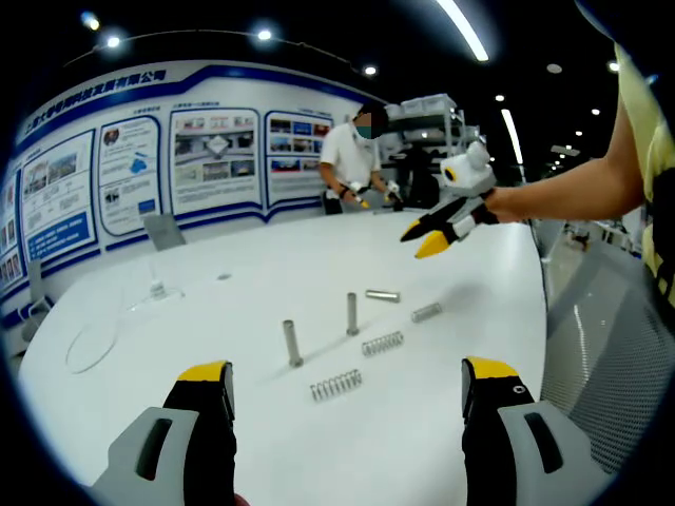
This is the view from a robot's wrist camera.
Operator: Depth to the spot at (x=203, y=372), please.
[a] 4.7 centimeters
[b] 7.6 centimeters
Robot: b
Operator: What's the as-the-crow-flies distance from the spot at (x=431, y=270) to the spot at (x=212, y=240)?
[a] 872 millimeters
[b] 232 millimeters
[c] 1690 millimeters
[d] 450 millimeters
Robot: a
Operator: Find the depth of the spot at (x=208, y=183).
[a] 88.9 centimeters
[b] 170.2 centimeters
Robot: b
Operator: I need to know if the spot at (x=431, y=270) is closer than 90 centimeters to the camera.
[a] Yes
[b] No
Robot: a
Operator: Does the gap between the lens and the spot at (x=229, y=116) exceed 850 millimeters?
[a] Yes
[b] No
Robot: a
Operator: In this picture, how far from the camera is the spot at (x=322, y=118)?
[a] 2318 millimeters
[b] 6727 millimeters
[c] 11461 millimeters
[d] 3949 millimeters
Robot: a
